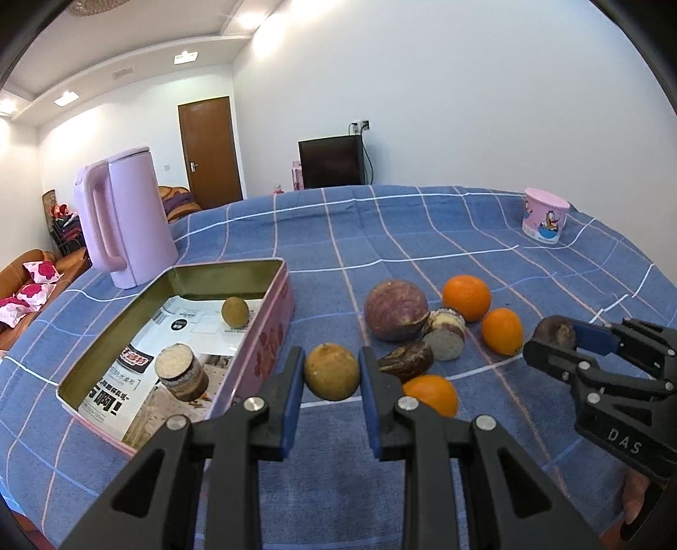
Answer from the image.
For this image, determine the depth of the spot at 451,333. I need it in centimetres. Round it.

16 centimetres.

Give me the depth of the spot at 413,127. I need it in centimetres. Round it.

122 centimetres.

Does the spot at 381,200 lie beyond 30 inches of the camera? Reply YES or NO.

NO.

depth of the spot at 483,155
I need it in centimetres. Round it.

96 centimetres.

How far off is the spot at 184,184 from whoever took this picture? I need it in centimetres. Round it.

338 centimetres.

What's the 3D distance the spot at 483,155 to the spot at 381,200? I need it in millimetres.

959 millimetres.

